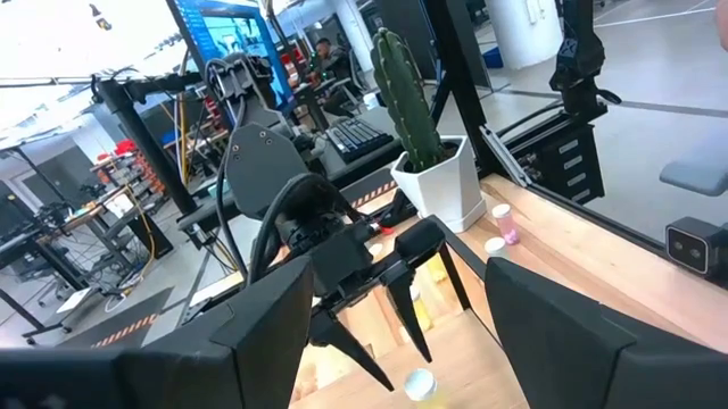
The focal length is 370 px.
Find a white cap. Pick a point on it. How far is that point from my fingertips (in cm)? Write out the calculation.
Where the fingertips would meet: at (401, 272), depth: about 11.0 cm
White cap: at (421, 384), depth: about 30.2 cm
Ahead = object depth - fingertip depth = 30.2 - 11.0 = 19.2 cm
Right of the fingertips: about 3.4 cm
Down from the fingertips: about 12.7 cm
Straight-line distance = sqrt(ahead^2 + right^2 + down^2) = sqrt(19.2^2 + 3.4^2 + 12.7^2) = 23.3 cm
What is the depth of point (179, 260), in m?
3.753
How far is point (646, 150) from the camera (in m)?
1.995
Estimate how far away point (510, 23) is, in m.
3.925
